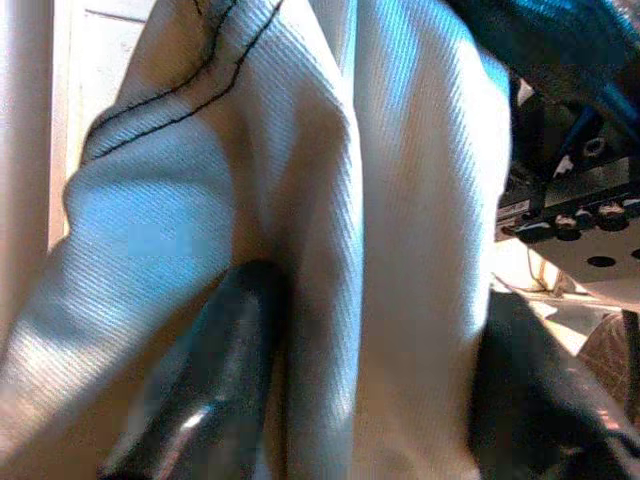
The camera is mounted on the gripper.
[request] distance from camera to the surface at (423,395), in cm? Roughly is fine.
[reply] 8cm.
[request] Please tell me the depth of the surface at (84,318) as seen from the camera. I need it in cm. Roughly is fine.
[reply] I'd say 8cm.
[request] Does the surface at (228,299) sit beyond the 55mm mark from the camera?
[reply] yes
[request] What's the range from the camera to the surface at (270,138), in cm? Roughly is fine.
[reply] Roughly 8cm from the viewpoint.
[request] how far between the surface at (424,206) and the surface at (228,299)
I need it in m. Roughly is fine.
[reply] Somewhere around 0.04m.
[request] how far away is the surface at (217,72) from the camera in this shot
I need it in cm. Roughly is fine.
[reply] Somewhere near 7cm.
